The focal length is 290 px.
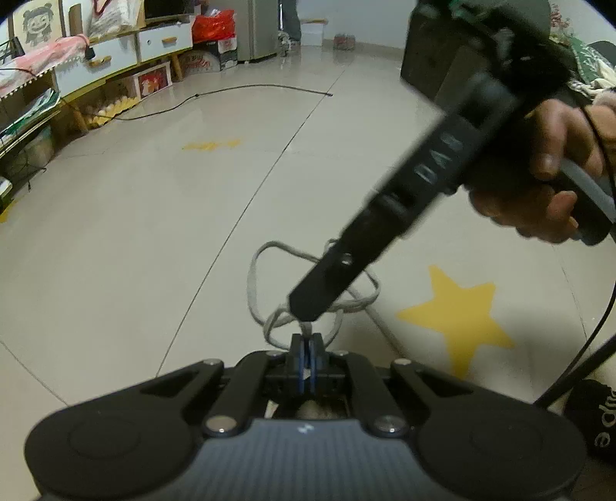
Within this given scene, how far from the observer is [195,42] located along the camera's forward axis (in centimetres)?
130.6

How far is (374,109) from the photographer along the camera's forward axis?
89.9cm

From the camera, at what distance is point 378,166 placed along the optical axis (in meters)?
0.59

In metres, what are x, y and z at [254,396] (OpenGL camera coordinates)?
(-0.013, -0.035, -0.072)

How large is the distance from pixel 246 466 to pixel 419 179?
4.20 inches

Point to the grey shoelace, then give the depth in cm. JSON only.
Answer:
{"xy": [254, 285], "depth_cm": 36.4}

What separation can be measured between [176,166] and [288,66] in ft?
4.87

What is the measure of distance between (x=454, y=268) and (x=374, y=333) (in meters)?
0.18

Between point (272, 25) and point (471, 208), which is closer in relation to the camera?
point (471, 208)

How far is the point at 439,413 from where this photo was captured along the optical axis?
0.06 meters

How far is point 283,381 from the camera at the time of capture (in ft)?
0.30

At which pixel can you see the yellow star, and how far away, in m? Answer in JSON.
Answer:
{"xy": [458, 320], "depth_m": 0.330}

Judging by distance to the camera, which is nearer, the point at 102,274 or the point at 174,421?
the point at 174,421

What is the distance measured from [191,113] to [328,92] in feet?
1.88

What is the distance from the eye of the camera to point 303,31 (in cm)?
252.7

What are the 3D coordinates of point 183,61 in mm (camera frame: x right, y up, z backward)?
(-811, 1394, -1425)

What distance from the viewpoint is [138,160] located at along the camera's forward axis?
0.63 meters

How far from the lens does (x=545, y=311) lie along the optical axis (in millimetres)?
334

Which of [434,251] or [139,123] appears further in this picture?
[139,123]
